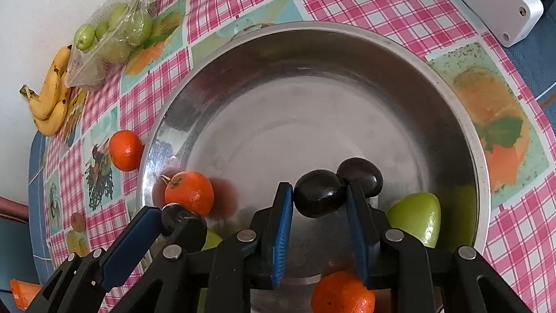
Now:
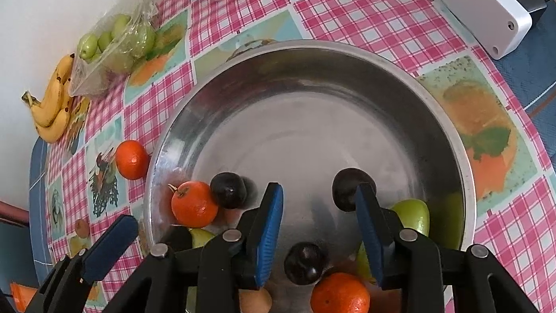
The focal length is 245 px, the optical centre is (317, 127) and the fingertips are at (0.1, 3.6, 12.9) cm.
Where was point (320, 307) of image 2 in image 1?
[321, 309]
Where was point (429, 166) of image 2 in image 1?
[439, 156]
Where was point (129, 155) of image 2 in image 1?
[123, 146]
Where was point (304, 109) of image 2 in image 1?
[305, 96]
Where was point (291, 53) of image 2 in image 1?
[292, 36]
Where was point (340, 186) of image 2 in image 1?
[344, 176]
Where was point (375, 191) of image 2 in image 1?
[381, 183]
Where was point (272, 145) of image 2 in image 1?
[271, 134]
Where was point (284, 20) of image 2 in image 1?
[285, 4]
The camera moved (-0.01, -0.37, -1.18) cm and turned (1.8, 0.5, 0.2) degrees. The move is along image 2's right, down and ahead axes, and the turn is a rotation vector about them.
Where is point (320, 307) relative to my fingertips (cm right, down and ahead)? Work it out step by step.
Match in image 1: (321, 309)
Lens distortion: too large to triangulate
Depth ≈ 11.3 cm
Right of the camera ≈ 0.2 cm
Down from the camera ≈ 10.4 cm
Offset = (right, down, depth) − fingertips = (0.2, 10.4, 11.3) − (0.1, 3.6, 12.9) = (0.1, 6.8, -1.6) cm
Would closing now pinch that exact spot? no
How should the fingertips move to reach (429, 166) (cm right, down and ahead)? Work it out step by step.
Match in image 1: (439, 156)
Lens distortion: too large to triangulate
Depth ≈ 14.0 cm
Right of the camera ≈ 7.0 cm
Down from the camera ≈ 2.5 cm
Offset = (right, down, depth) − fingertips = (7.0, 2.5, 14.0) − (0.1, 3.6, 12.9) = (6.9, -1.1, 1.1) cm
Would closing now pinch that exact spot? no
